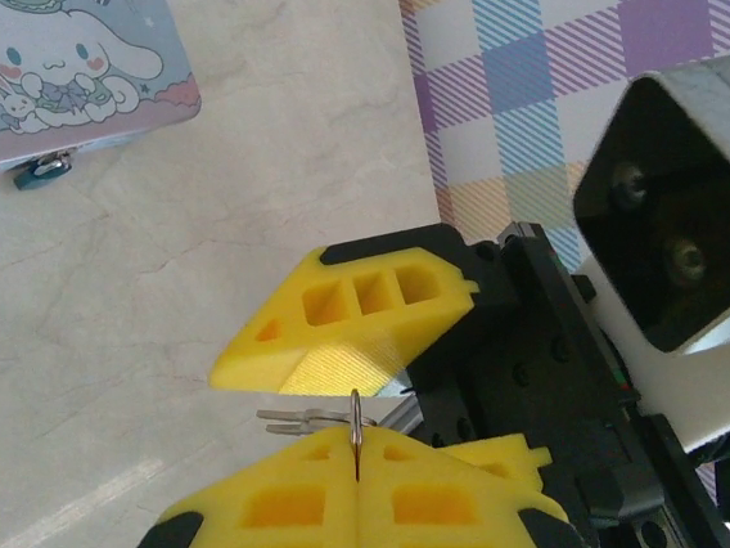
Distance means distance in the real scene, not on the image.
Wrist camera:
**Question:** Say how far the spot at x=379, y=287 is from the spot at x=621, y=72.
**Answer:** roughly 644 mm

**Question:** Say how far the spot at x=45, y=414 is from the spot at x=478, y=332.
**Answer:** roughly 287 mm

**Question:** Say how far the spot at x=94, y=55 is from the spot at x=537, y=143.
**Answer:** roughly 587 mm

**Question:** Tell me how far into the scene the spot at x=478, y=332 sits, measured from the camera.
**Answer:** 141 mm or so.

